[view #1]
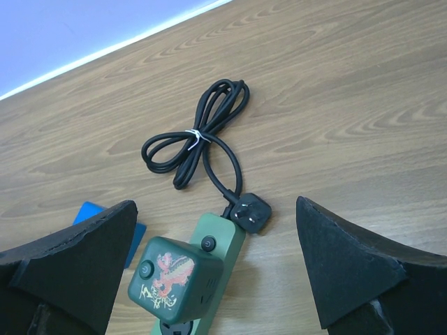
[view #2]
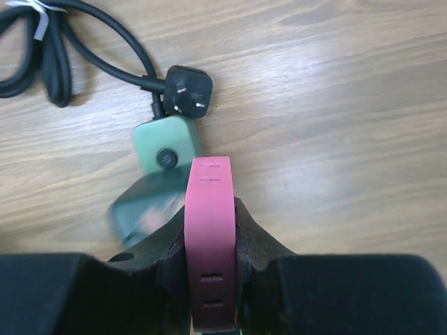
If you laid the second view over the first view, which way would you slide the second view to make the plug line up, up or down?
Down
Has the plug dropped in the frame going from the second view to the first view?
Yes
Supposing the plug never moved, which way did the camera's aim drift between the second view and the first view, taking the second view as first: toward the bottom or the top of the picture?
The top
